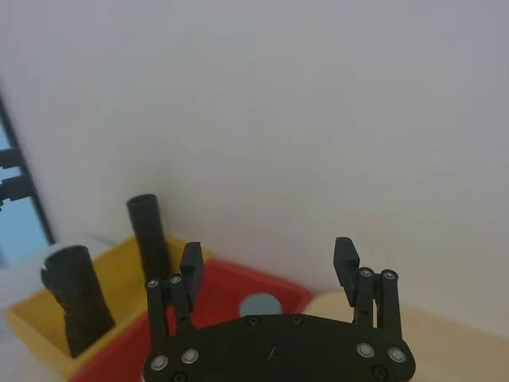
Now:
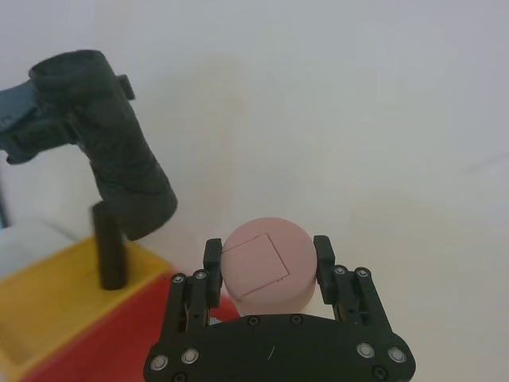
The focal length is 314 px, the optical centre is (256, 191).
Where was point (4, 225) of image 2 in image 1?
[51, 242]
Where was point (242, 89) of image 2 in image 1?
[261, 38]
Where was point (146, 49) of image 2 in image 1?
[158, 25]
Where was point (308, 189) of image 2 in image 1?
[350, 132]
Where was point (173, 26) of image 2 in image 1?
out of view
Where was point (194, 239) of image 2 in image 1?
[233, 219]
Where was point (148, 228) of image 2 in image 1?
moved
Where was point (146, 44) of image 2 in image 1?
[157, 20]
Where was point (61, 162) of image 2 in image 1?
[94, 168]
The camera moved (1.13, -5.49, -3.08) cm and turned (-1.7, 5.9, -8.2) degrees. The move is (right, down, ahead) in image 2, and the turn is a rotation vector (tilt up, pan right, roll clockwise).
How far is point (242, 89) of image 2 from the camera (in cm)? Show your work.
Match in image 1: (261, 38)
Lens distortion: small
Without the rotation = (261, 38) rotated by (1.7, -5.9, 8.2) degrees = (251, 26)
Shift in y = 26 - 89 = -63 px
Pixels from centre = 26 - 191 = -165 px
Depth = (focal length · move down - pixels from centre · move ahead) / shift = (314 · (-5.49) - (-165) · (-3.08)) / (-63) = (-1723.86 - 508.2) / (-63) = -2232.06 / (-63) = 35.4 cm
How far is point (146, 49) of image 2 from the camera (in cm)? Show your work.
Match in image 1: (158, 25)
Lens distortion: small
Without the rotation = (158, 25) rotated by (1.7, -5.9, 8.2) degrees = (146, -9)
Shift in y = -9 - 49 = -58 px
Pixels from centre = -9 - 191 = -200 px
Depth = (focal length · move down - pixels from centre · move ahead) / shift = (314 · (-5.49) - (-200) · (-3.08)) / (-58) = (-1723.86 - 616) / (-58) = -2339.86 / (-58) = 40.3 cm
